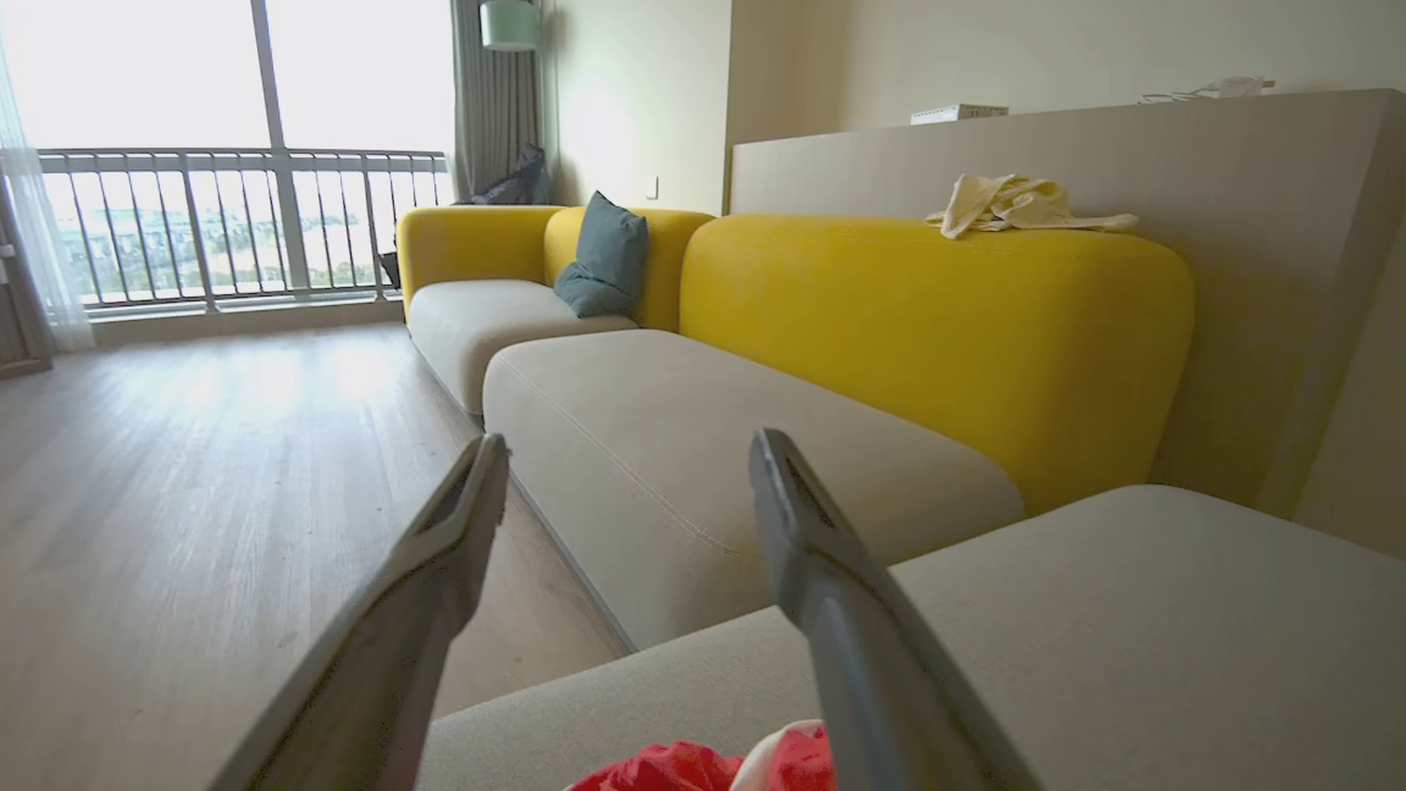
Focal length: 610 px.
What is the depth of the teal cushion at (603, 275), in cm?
180.9
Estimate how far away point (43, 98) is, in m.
2.685
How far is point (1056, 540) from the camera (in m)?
0.667
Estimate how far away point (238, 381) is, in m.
2.381
